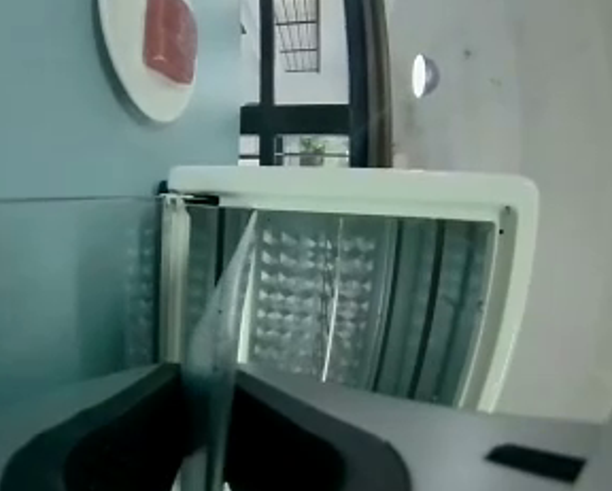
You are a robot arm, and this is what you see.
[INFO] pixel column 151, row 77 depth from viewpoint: 18.8 cm
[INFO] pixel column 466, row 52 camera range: 350.1 cm
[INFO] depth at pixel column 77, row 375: 14.8 cm
